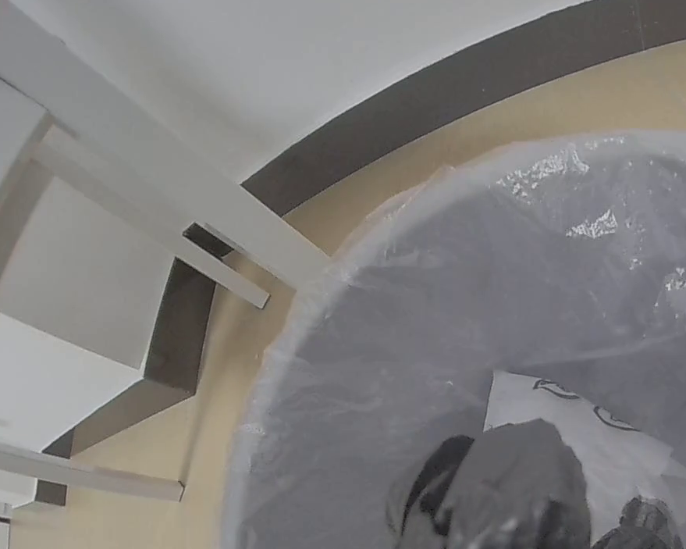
Out of the surface at (x=410, y=387) and the surface at (x=509, y=90), the one further from the camera is the surface at (x=509, y=90).
Between the surface at (x=418, y=133) and the surface at (x=637, y=31), the nearer to the camera turns out to be the surface at (x=637, y=31).
The surface at (x=357, y=374) sits 0.144 m from the camera.
